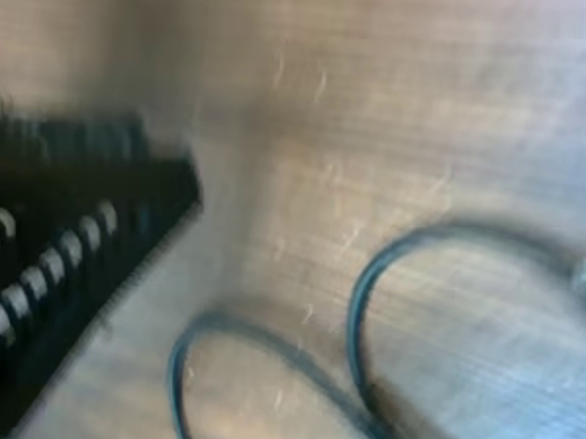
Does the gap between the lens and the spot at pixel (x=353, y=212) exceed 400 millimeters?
No
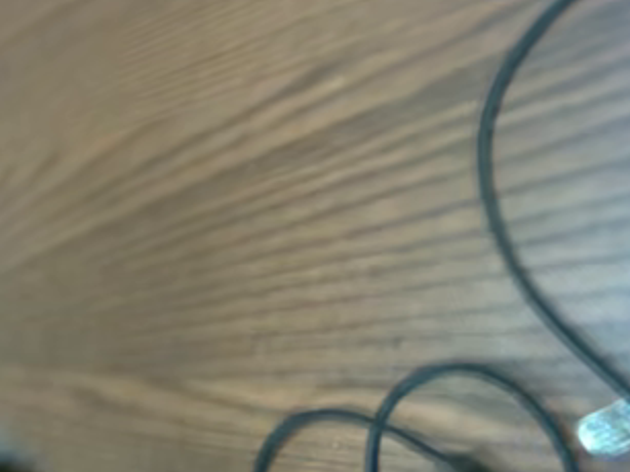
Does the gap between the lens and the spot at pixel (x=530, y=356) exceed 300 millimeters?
No
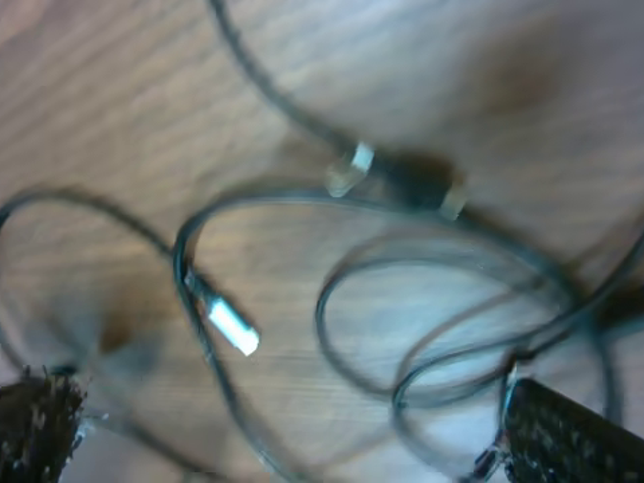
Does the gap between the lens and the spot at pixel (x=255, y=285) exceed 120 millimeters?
Yes
